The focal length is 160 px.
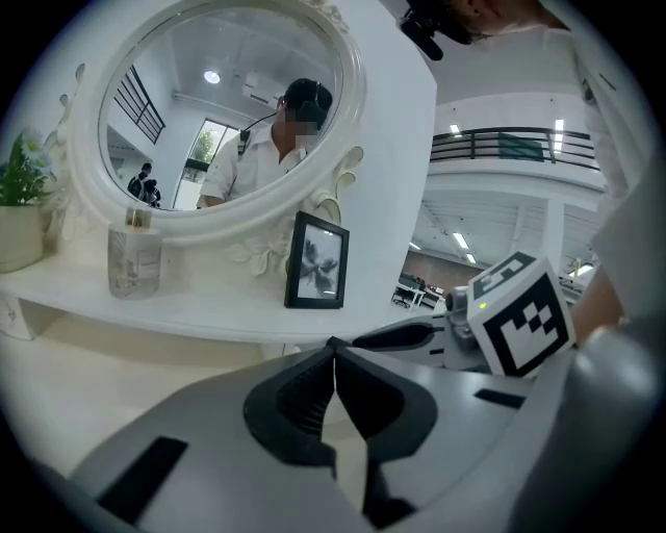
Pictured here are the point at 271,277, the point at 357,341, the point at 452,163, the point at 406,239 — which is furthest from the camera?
the point at 452,163

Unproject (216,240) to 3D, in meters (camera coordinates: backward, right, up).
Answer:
(-0.196, -0.167, 0.039)

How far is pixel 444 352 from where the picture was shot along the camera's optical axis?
0.106m

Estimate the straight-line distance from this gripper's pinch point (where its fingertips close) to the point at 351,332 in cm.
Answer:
12.1

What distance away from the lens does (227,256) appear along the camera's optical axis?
218mm

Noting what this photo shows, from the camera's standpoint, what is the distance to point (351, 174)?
28.5 centimetres

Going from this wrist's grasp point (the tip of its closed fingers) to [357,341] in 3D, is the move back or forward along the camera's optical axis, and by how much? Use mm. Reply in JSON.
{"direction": "forward", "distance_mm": 65}

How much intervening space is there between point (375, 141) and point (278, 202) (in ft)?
1.059

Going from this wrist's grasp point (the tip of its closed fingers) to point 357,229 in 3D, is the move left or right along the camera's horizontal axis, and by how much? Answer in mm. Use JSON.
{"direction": "right", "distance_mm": 55}

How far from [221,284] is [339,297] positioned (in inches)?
8.14

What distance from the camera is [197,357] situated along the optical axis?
163mm

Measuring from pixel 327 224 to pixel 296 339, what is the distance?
19.8 centimetres

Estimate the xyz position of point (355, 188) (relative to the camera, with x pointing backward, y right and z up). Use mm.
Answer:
(-343, 54, 185)

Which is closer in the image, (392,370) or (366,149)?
(392,370)

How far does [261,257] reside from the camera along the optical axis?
0.248 m

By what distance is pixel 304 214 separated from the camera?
24.7cm

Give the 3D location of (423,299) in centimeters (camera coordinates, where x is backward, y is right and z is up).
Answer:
(-523.6, 332.8, -115.6)

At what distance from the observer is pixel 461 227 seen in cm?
327.1

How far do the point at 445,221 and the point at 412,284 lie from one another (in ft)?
8.110

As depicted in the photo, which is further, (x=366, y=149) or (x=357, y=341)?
(x=366, y=149)

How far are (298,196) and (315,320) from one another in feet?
0.649

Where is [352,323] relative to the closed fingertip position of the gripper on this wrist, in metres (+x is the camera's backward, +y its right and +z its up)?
(-0.144, 0.026, -0.040)

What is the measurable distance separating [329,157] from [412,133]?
0.437m

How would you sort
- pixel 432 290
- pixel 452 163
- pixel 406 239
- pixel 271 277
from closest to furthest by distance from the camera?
pixel 271 277 < pixel 406 239 < pixel 452 163 < pixel 432 290

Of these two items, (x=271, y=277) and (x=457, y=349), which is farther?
(x=271, y=277)

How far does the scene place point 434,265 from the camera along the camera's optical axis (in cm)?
506.5

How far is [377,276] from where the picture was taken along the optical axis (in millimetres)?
482
